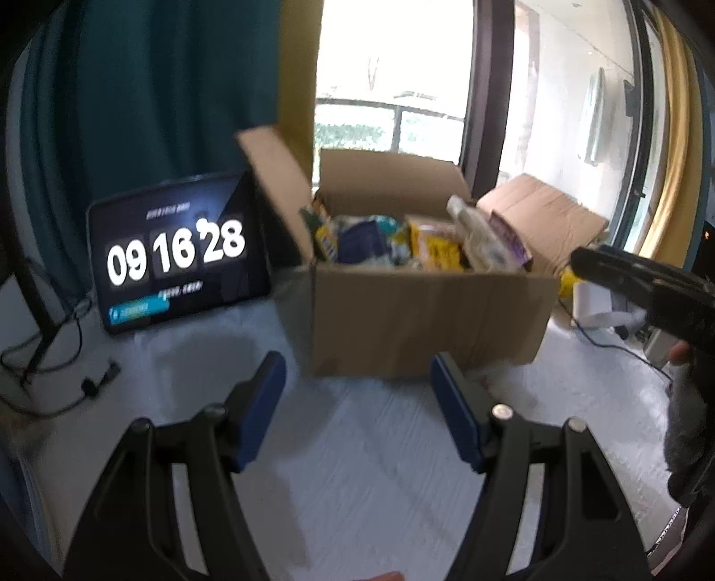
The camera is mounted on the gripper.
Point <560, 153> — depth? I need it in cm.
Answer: 149 cm
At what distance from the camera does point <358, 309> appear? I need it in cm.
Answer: 22 cm
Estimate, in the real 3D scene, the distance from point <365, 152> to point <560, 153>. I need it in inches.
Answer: 81 in
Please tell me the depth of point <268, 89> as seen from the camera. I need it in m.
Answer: 0.26 m
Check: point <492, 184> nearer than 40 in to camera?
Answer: Yes
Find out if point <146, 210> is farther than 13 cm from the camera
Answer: Yes
